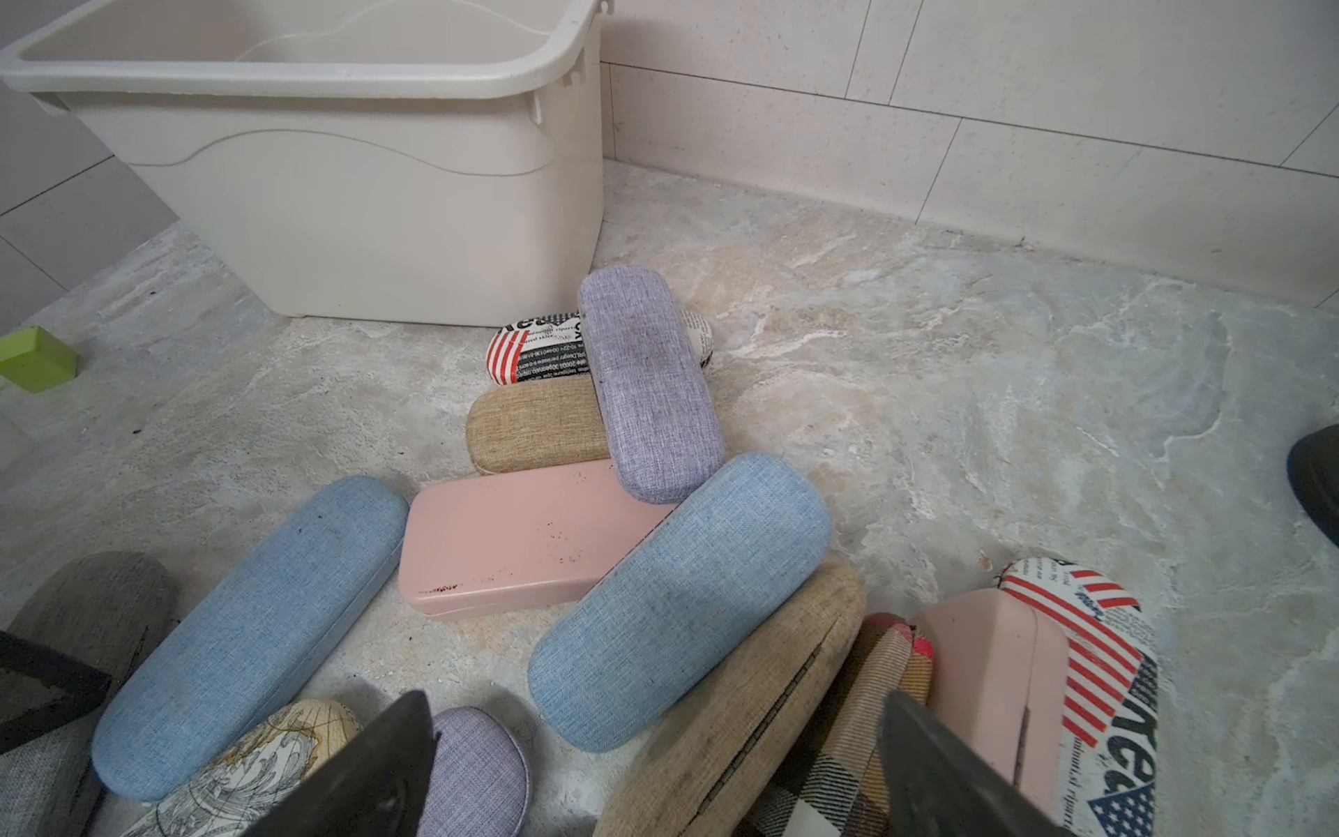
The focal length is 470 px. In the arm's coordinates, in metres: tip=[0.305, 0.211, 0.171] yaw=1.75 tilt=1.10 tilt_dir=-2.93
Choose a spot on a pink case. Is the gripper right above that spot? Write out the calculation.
Pink case: at (513, 542)
Spot straight below the gripper: (664, 763)
Gap right in the image: about -0.082 m
Gap up in the image: about 0.095 m
Image right, in the arm's axes = (cos(yaw), sin(yaw)) = (cos(1.75), sin(1.75)) = (-0.178, 0.984)
Image up, in the arm's axes = (-sin(yaw), cos(yaw)) = (-0.984, -0.178)
Move = gap right * image right + gap up * image up = -0.082 * (-0.178, 0.984) + 0.095 * (-0.984, -0.178) = (-0.079, -0.098) m
Goal = tip + move = (0.305, 0.211) + (-0.079, -0.098) = (0.226, 0.113) m
Length of the move = sqrt((-0.079)^2 + (-0.098)^2) = 0.126 m
Lined up (within 0.02 m)? 0.126 >= 0.02, so no
